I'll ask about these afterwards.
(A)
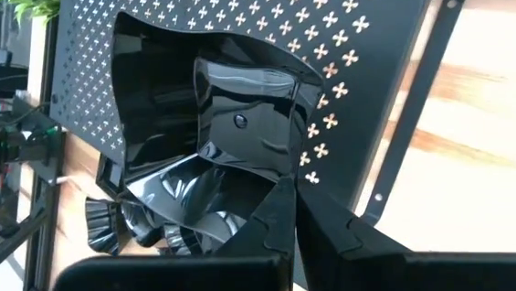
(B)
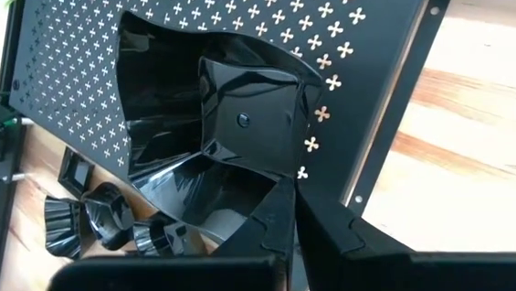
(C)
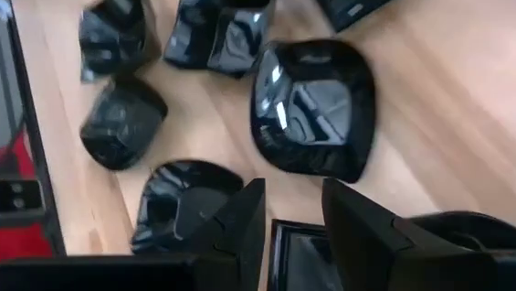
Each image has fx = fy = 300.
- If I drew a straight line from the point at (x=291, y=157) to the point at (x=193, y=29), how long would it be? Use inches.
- About 5.3 inches
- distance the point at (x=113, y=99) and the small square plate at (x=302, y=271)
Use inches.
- About 8.6 inches
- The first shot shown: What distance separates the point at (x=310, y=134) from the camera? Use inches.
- About 6.0 inches
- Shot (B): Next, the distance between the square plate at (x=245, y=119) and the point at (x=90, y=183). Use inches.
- About 16.2 inches
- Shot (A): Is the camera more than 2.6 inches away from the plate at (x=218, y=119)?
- Yes
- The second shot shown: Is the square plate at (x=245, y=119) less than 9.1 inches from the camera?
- Yes
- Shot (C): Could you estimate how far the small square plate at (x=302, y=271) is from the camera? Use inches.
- About 7.2 inches
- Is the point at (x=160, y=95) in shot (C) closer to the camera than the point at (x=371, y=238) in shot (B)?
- No
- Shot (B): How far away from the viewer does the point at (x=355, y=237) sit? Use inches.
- About 2.5 inches
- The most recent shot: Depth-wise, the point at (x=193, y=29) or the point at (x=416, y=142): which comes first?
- The point at (x=416, y=142)
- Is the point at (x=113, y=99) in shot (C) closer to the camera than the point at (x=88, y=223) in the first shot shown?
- Yes
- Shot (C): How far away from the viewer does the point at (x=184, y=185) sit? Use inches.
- About 8.7 inches
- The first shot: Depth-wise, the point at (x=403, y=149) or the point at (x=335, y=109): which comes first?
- The point at (x=335, y=109)
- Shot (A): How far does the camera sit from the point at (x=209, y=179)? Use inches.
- About 5.6 inches
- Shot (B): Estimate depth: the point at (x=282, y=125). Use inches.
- About 5.0 inches
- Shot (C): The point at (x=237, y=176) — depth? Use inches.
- About 8.4 inches
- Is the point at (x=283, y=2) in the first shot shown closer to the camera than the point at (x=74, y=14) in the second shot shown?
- Yes
